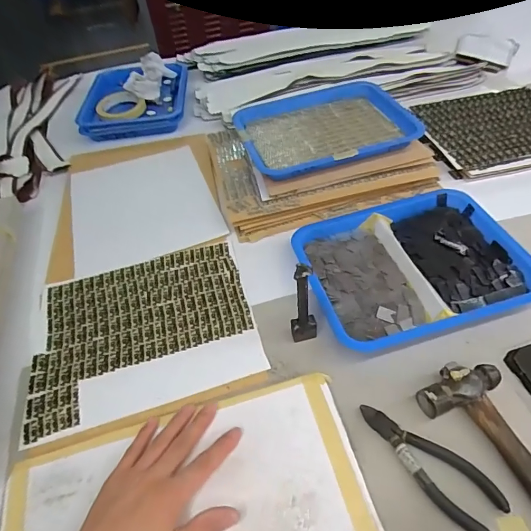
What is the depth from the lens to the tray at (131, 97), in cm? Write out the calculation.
Opposite edges: (77, 113), (184, 113)
Real size parallel to the image plane ~ 24.3 cm
Size in pixels = 184 - 77 = 107 px
Focal length ~ 410 px
Distance = focal length * real size / size in pixels = 410 * 24.3 / 107 = 93.1 cm
